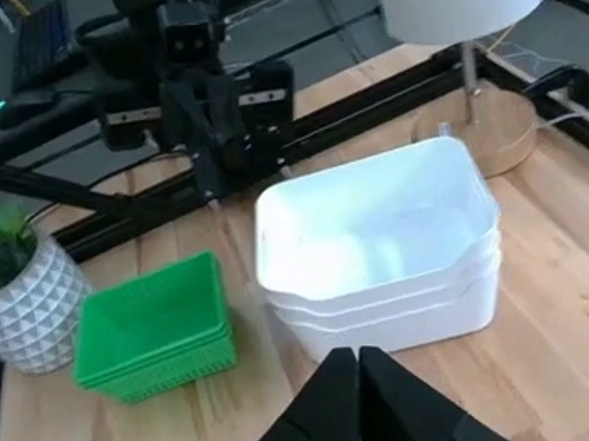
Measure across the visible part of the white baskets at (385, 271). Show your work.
Physical size: about 17.9 cm
Edge pixels: (352, 161), (408, 347)
Apparent size = sqrt((408 - 352)^2 + (347 - 161)^2) = 194 px
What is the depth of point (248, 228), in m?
0.69
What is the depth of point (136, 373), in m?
0.51
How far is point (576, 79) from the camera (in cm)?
66.1
